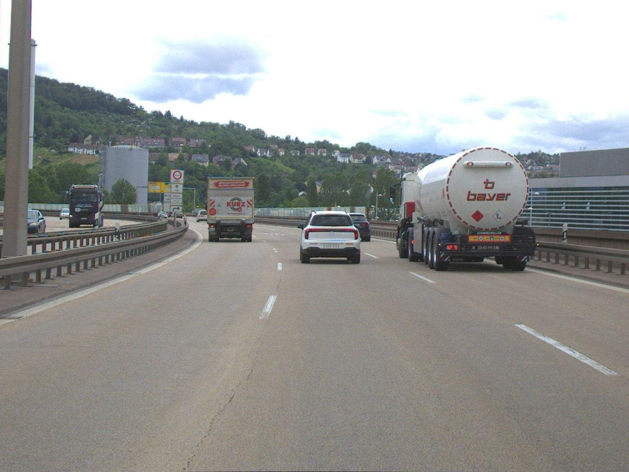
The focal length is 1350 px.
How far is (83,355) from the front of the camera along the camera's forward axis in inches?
565

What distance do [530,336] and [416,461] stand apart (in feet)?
28.9

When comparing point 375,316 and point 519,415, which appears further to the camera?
point 375,316

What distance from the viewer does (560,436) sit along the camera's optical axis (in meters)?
9.38

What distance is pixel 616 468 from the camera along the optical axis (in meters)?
8.25

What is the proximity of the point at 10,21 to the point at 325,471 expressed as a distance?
2047 centimetres

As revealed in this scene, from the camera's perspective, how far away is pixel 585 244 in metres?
37.0

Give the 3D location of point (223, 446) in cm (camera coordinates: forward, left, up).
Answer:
(882, 60, -137)

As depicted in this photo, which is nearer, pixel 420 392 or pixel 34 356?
pixel 420 392

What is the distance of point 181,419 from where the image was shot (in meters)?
9.98

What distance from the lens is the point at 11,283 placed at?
1016 inches

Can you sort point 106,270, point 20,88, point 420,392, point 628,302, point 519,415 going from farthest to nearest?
point 106,270
point 20,88
point 628,302
point 420,392
point 519,415

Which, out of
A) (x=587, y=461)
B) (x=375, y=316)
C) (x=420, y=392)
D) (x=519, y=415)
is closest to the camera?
(x=587, y=461)

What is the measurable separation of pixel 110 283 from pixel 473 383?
18196 mm

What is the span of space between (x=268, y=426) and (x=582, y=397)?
3.14 metres

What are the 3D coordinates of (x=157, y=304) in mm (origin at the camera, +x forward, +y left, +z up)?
(22601, 2638, -1140)

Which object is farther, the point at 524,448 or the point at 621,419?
the point at 621,419

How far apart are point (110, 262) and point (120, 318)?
17349mm

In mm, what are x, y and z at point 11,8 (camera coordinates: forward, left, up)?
(26775, 6045, 4508)

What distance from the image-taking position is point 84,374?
12779 millimetres

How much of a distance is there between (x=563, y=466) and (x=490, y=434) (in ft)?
4.00

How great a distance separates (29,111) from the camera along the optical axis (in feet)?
86.4

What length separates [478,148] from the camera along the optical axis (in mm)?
38020
